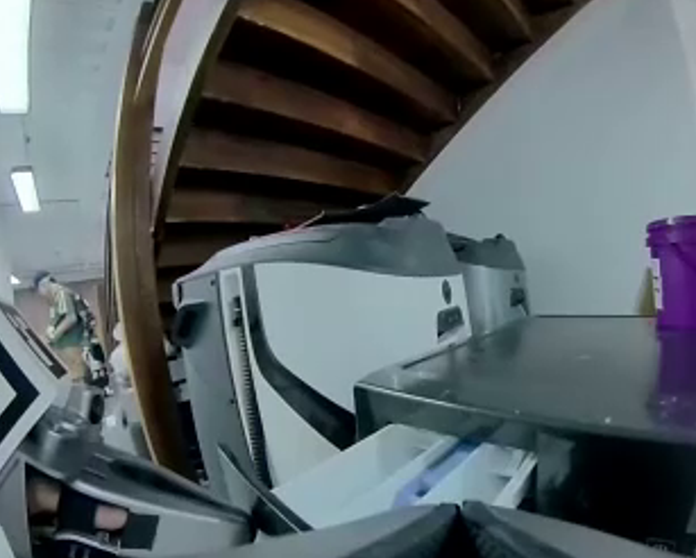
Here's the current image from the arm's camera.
Input: Of point (232,341) and point (420,82), which one is farther from the camera?
a. point (420,82)
b. point (232,341)
Output: a
Input: Can you tell how far point (343,32) is from the camera?
a. 1.21 m
b. 1.70 m
Output: a
Input: Find the depth of point (422,130).
a. 3.42 m
b. 1.83 m
Output: b
Input: is point (200,264) further away than 3 m from cam
a. No
b. Yes
Output: a
Input: More than 0.52 m between the camera and point (615,87)?
a. Yes
b. No
Output: a
Input: What's the camera's distance to point (227,511)?
a. 0.18 m
b. 0.08 m
Output: a
Input: Q: distance between point (227,511) and point (200,264)?
a. 0.81 m
b. 1.74 m
Output: b
Input: distance point (615,87) and point (422,130)
a. 1.00 m
b. 0.52 m
Output: a
